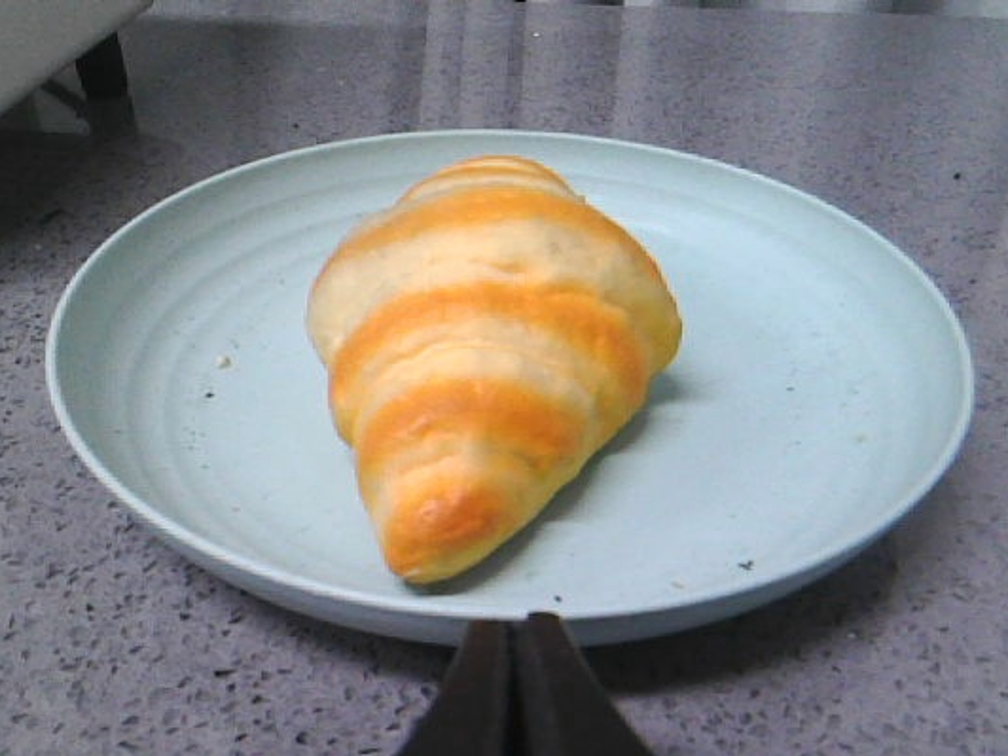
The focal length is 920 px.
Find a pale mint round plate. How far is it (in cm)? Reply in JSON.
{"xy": [819, 434], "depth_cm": 21.6}
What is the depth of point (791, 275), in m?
0.259
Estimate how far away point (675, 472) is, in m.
0.207
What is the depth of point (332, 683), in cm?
16.3
